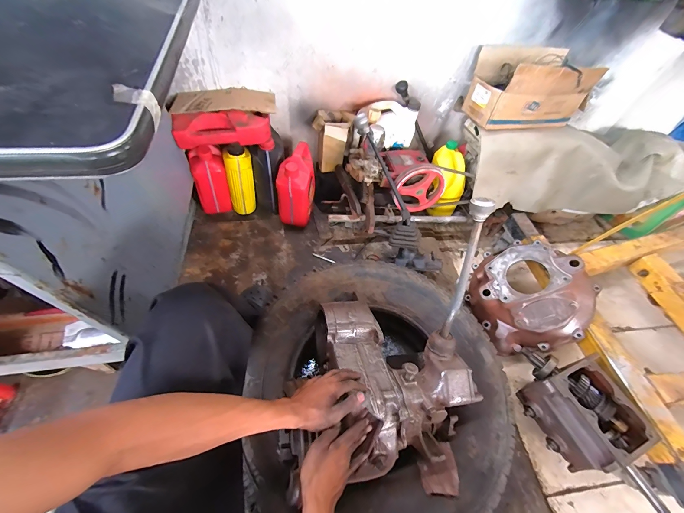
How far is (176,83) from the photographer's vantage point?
3.005ft

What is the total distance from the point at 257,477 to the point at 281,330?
306 millimetres

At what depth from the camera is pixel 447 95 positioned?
109.1 cm

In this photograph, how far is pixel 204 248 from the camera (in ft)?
3.636

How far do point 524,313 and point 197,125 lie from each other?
113.3cm

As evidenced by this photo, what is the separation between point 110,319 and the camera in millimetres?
524

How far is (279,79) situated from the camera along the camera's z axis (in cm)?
95.6

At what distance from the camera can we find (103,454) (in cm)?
27.3

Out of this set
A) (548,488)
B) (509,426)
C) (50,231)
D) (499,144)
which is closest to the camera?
(50,231)

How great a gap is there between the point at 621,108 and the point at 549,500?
152.6cm

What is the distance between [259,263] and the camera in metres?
1.127

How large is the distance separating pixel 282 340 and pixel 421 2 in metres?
1.043

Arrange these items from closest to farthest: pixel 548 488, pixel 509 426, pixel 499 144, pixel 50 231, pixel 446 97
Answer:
pixel 50 231 → pixel 509 426 → pixel 548 488 → pixel 499 144 → pixel 446 97

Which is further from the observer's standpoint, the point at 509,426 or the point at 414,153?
the point at 414,153

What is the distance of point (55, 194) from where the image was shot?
42.3 cm

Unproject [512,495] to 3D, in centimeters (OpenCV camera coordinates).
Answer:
(45.1, 63.5, 76.4)

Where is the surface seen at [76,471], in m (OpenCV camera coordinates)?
(-0.234, 0.190, 0.254)

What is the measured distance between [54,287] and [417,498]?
2.458ft

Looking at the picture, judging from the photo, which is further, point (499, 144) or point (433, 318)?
point (499, 144)

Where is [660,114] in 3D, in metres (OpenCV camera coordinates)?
(1.393, -0.621, 1.260)

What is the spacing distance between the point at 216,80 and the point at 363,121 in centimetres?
49.2

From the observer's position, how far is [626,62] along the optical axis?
3.530 feet

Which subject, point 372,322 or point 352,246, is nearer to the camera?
point 372,322
